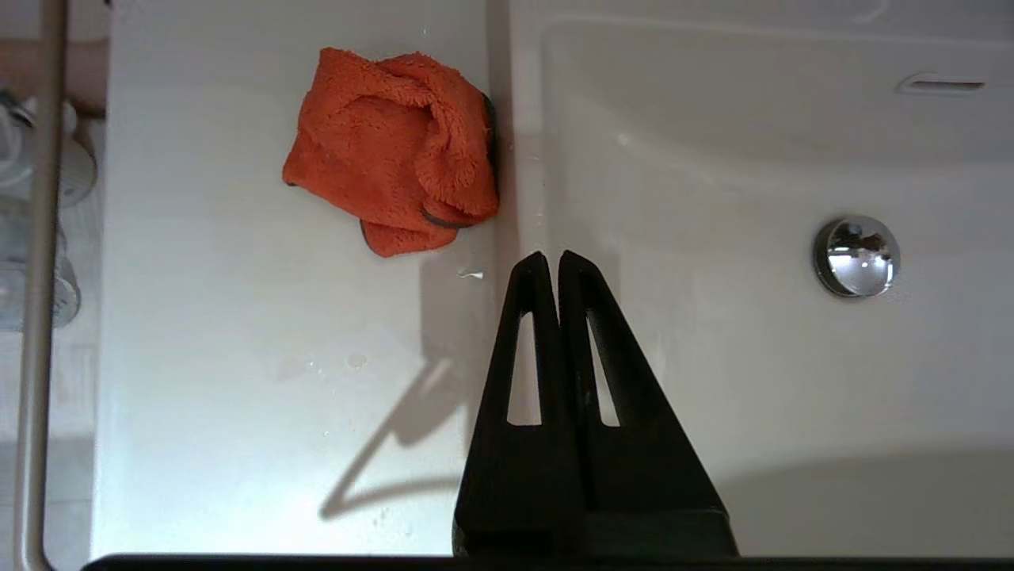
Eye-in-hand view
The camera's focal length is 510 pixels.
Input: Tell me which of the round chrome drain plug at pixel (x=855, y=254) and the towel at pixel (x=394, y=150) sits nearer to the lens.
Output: the towel
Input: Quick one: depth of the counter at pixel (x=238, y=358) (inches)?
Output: roughly 11.3 inches
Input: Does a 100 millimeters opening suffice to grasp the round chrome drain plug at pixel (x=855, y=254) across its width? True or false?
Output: true
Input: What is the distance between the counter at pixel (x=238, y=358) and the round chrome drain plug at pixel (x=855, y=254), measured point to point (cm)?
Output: roughly 45.0 centimeters
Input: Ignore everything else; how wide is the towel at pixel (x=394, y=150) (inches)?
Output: roughly 4.5 inches
